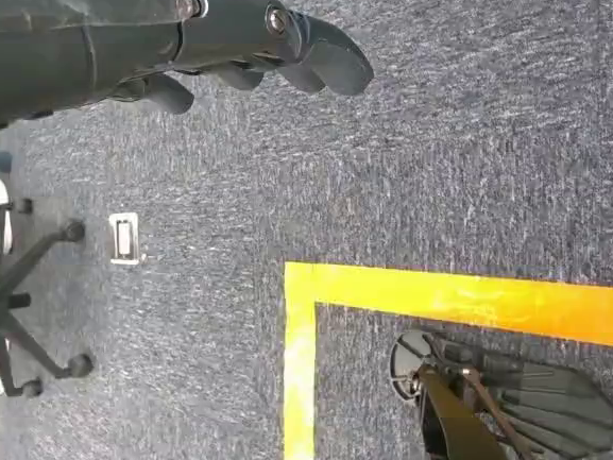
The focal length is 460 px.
Operator: How far from the camera would you say the surface at x=248, y=148 is? No need to be exact.
Robot: approximately 90 centimetres
Operator: What distance is there between the surface at x=284, y=105 and the carpet located at x=490, y=135? No need to be exact.
Robot: approximately 36 centimetres
Operator: checking depth order, the surface at x=188, y=221 or the carpet located at x=490, y=135 nearer the camera?
Robot: the carpet located at x=490, y=135
Operator: Estimate depth: the surface at x=346, y=14. No need to be exact.
Robot: approximately 79 centimetres
Operator: Depth of the surface at x=170, y=336 from the viewer? No need to be exact.
Robot: approximately 103 centimetres
